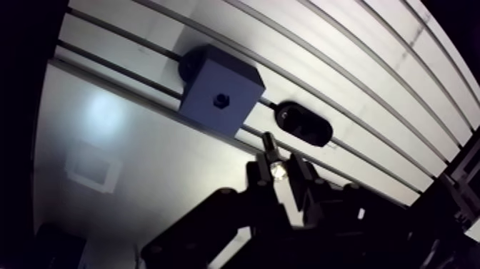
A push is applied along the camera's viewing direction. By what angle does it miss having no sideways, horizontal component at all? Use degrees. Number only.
31

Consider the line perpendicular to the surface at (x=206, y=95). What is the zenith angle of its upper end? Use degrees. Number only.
2

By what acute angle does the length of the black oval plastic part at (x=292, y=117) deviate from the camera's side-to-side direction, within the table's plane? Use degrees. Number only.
30

